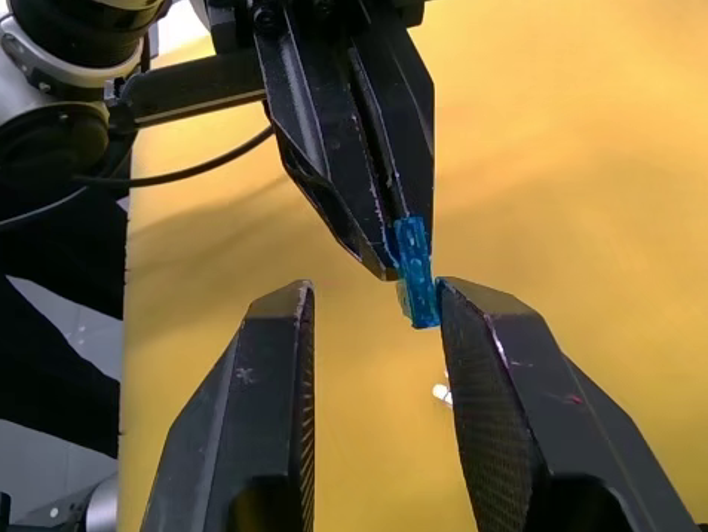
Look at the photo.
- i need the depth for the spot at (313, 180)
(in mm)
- In camera coordinates, the spot at (313, 180) has a depth of 115 millimeters.
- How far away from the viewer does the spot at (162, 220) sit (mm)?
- From where the picture was taken, the spot at (162, 220) is about 387 millimeters away.
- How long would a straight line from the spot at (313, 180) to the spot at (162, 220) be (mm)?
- The distance of the spot at (313, 180) from the spot at (162, 220) is about 298 millimeters.
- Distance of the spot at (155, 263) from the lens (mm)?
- The spot at (155, 263) appears at a camera distance of 368 millimeters.
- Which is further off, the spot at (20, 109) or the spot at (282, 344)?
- Given the spot at (20, 109) and the spot at (282, 344), the farther one from the lens is the spot at (20, 109).
